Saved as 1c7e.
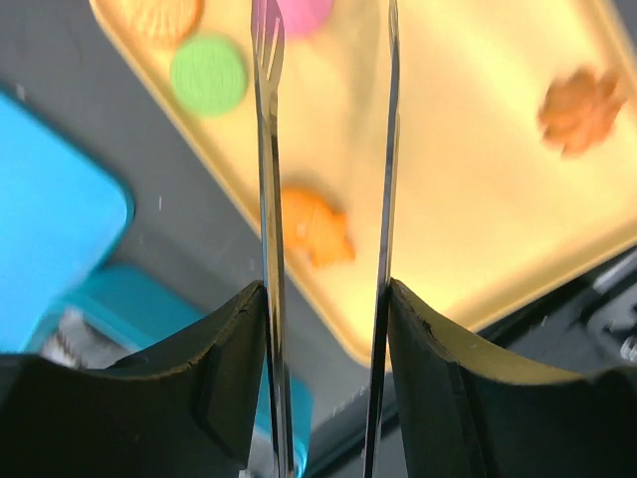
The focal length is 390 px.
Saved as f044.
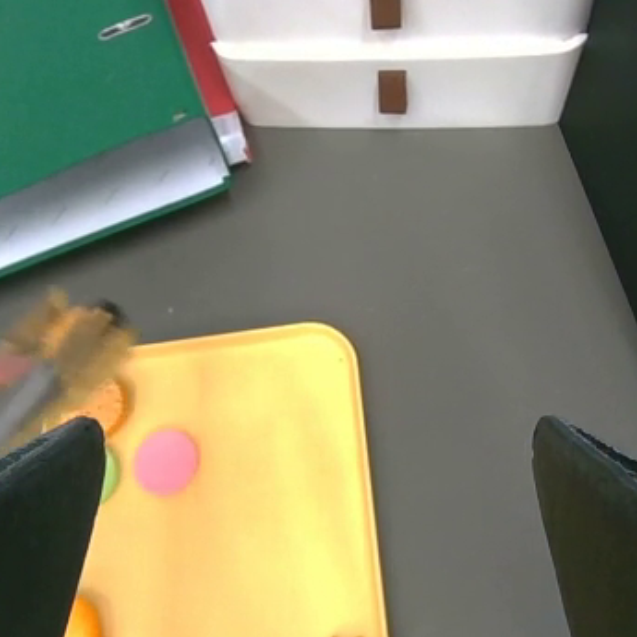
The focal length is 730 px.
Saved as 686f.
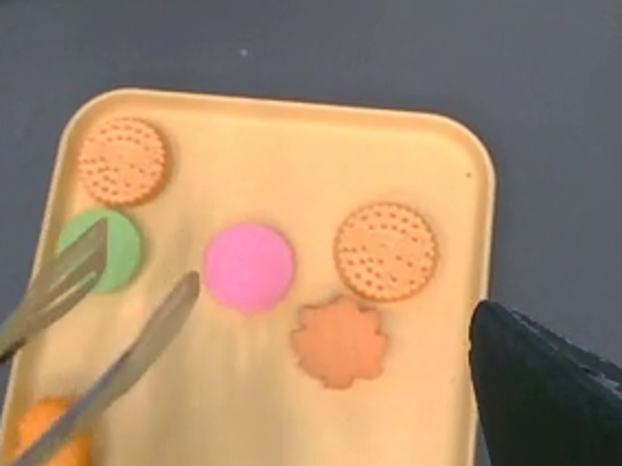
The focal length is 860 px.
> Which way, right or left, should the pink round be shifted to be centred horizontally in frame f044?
right
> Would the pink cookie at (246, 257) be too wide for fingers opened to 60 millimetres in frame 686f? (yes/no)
no
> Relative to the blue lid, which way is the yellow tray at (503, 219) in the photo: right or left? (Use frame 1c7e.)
right
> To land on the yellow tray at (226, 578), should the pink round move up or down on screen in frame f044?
down
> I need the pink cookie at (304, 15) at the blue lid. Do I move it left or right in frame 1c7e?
left
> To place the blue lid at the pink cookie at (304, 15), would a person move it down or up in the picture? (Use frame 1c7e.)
up
